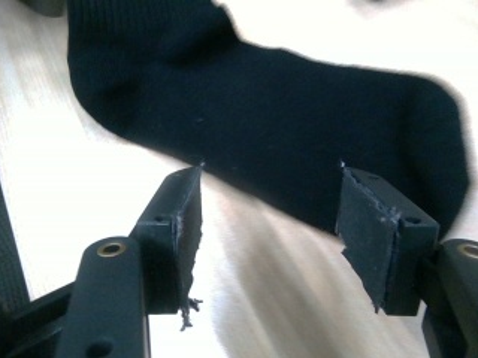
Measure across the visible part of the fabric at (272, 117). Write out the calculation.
True size ≈ 18.9 cm
Edges: (69, 46), (466, 186)
Size in pixels = √((466 − 69)² + (186 − 46)²) = 421 px
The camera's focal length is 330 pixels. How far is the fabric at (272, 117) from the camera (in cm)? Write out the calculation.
Distance from the camera = focal length × true size ÷ size in pixels = 330 × 18.9 ÷ 421 = 14.8 cm
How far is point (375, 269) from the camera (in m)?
0.075
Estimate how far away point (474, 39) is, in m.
0.159
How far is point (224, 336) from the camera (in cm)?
12.0
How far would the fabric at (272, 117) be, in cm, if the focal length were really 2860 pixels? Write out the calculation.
Distance from the camera = focal length × true size ÷ size in pixels = 2860 × 18.9 ÷ 421 = 128.4 cm
